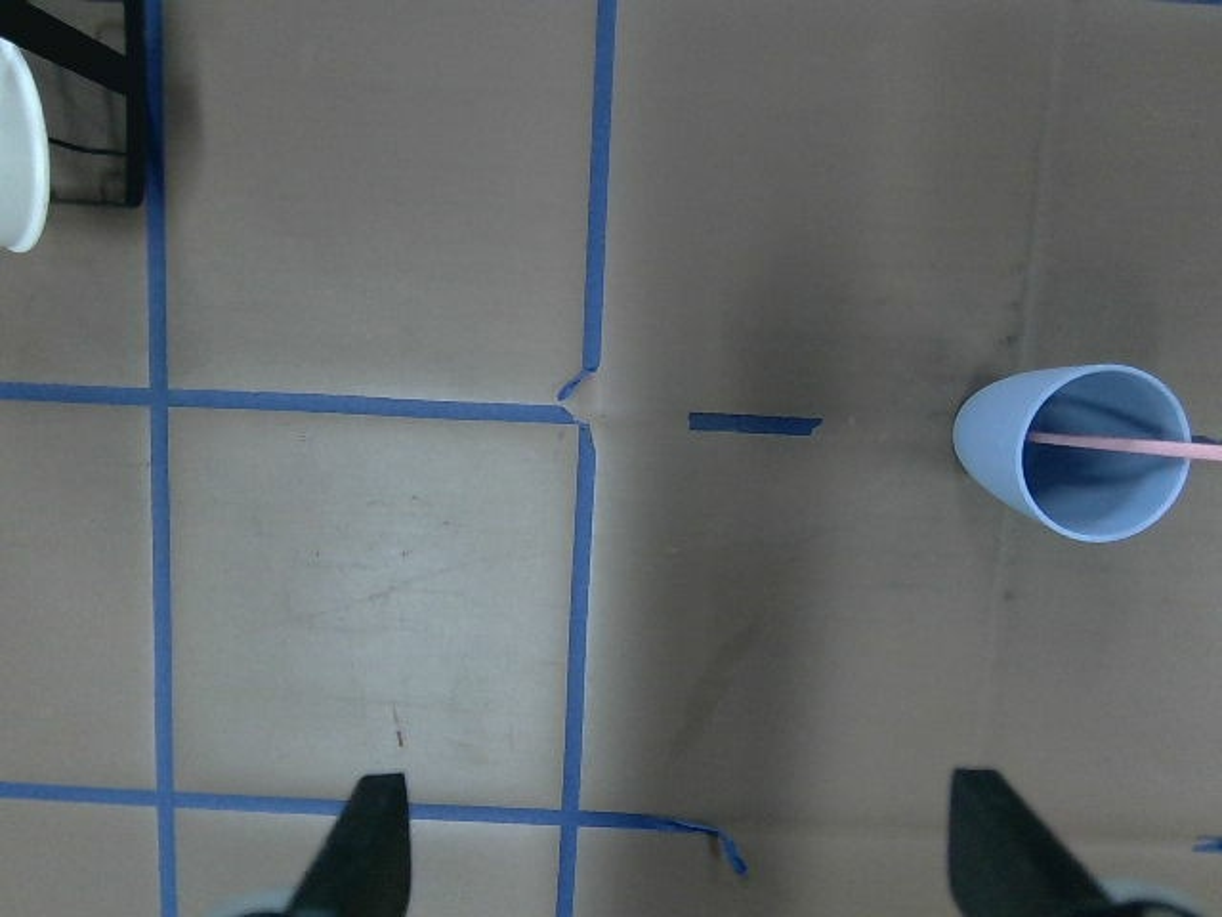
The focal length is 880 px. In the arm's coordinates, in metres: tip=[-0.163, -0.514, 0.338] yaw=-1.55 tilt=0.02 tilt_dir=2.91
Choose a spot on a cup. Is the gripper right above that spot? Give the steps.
Cup: at (995, 442)
Going straight down, the gripper lands at: (641, 486)
Gap right in the image ≈ 0.169 m
Gap up in the image ≈ 0.030 m
Image right, in the arm's axes = (cos(yaw), sin(yaw)) = (cos(-1.55), sin(-1.55)) = (0.021, -1.000)
Image up, in the arm's axes = (-sin(yaw), cos(yaw)) = (1.000, 0.021)
Move = gap right × image right + gap up × image up = 0.169 × (0.021, -1.000) + 0.030 × (1.000, 0.021) = (0.034, -0.168) m
New position = tip + move = (-0.163, -0.514) + (0.034, -0.168) = (-0.129, -0.682) m
Distance to move = √(0.034² + (-0.168)²) = 0.171 m
Lined up (within 0.02 m)? 0.171 ≥ 0.02, so no
